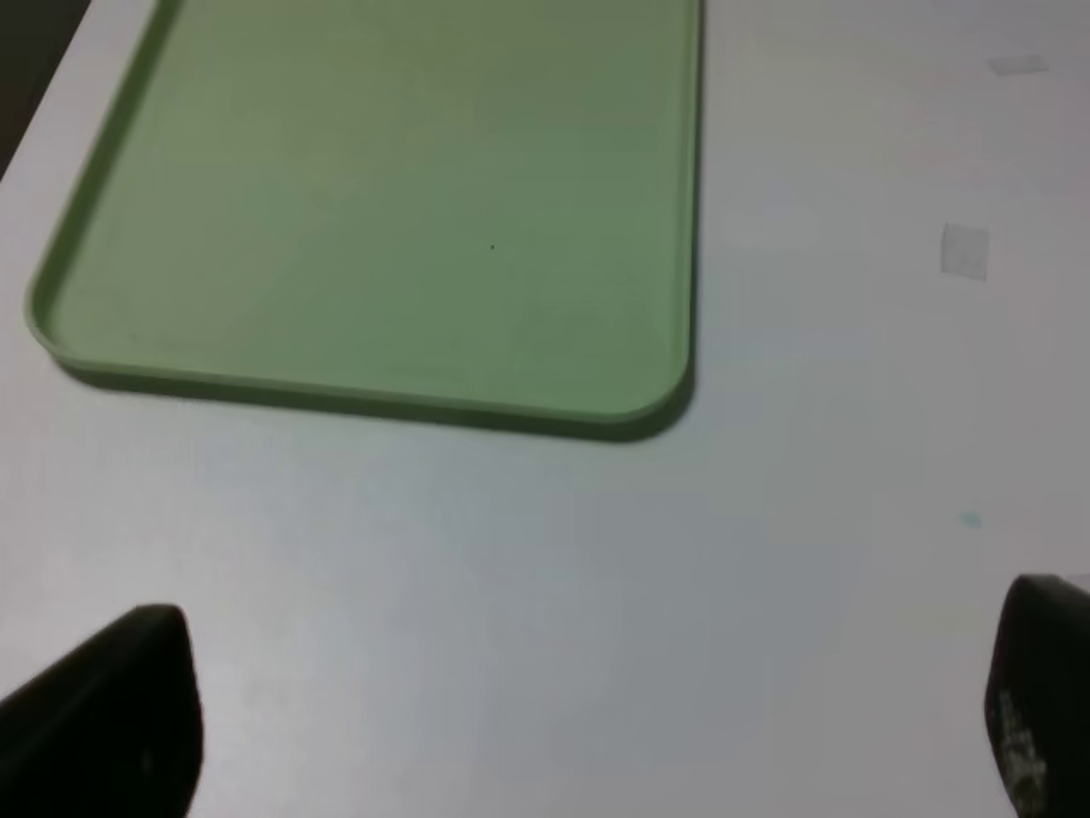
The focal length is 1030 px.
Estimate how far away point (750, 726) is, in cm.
34.8
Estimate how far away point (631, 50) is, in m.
0.511
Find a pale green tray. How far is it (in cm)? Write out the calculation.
Position in the image: (394, 205)
Edges: (72, 200), (695, 221)
Size in the image = √((695 − 72)² + (221 − 200)²) = 623 px
Physical size ≈ 26.6 cm
Depth = focal length × physical size ÷ size in the image = 1030 × 26.6 ÷ 623 = 44.0 cm
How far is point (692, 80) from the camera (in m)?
0.499
